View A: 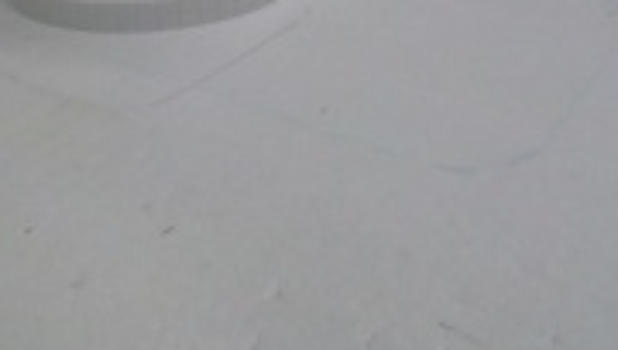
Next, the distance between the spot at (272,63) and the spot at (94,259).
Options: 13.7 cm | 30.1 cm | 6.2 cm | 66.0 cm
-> 13.7 cm
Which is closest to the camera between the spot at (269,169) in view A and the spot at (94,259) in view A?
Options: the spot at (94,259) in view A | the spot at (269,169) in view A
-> the spot at (94,259) in view A
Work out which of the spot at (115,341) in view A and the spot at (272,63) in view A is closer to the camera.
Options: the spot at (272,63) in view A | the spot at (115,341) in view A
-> the spot at (115,341) in view A
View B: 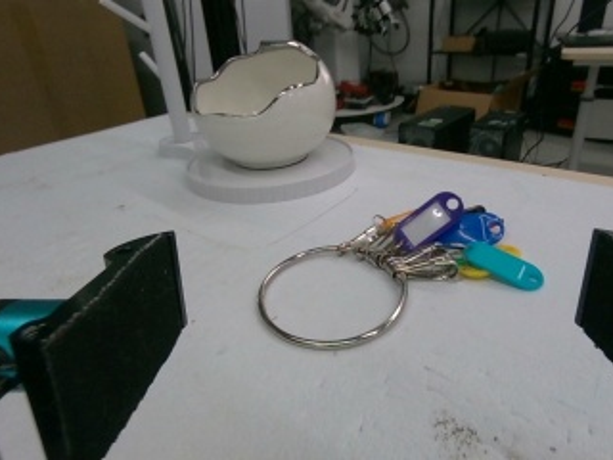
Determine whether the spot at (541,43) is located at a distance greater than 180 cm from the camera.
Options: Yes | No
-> Yes
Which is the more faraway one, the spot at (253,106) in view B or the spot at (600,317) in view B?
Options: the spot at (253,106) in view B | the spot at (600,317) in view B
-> the spot at (253,106) in view B
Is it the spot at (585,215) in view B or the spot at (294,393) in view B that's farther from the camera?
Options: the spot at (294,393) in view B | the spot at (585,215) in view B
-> the spot at (585,215) in view B
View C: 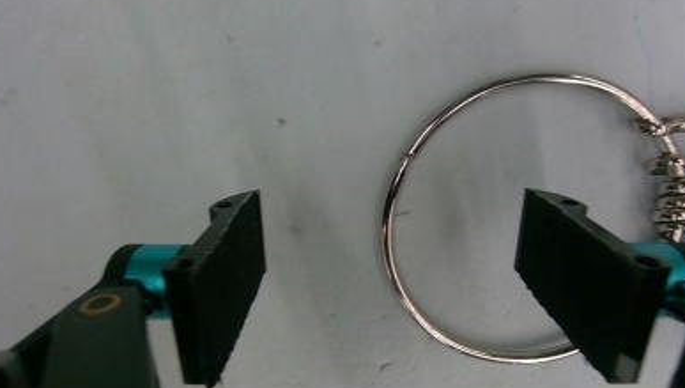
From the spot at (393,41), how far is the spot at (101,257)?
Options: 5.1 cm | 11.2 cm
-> 11.2 cm
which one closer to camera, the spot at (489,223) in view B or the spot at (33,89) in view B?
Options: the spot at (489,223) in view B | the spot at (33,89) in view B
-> the spot at (489,223) in view B
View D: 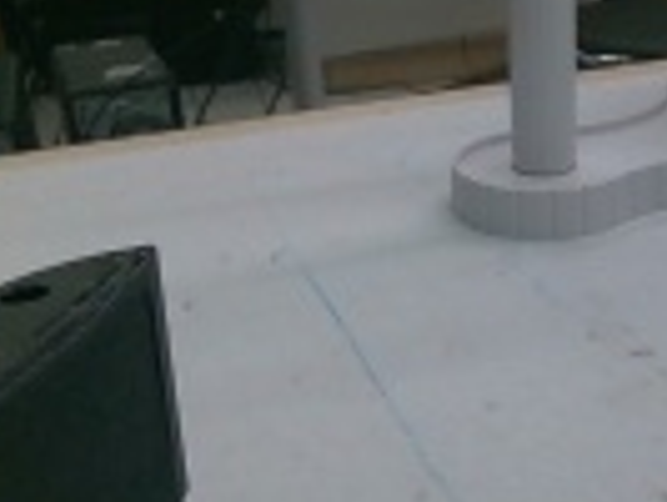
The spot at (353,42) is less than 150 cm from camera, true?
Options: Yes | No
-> No
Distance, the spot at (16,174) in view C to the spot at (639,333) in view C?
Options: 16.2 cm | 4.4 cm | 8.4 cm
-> 16.2 cm
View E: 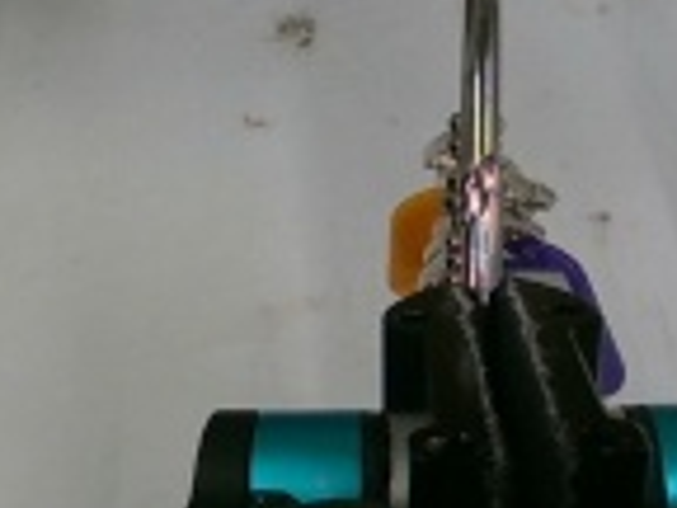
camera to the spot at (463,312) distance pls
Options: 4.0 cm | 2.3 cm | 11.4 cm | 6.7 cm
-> 11.4 cm
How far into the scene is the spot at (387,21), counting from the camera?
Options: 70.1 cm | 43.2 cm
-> 43.2 cm
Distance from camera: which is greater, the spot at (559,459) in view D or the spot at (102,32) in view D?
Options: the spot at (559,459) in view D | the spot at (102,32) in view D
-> the spot at (102,32) in view D
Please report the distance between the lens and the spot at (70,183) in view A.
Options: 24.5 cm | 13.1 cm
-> 24.5 cm
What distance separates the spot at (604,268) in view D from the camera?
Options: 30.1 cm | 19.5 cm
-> 30.1 cm
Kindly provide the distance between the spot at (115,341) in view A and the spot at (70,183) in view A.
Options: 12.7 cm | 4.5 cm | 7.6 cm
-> 7.6 cm
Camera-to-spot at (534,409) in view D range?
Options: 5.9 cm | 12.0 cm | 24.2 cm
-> 24.2 cm
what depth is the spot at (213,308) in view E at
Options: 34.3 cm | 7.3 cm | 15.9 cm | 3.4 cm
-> 34.3 cm
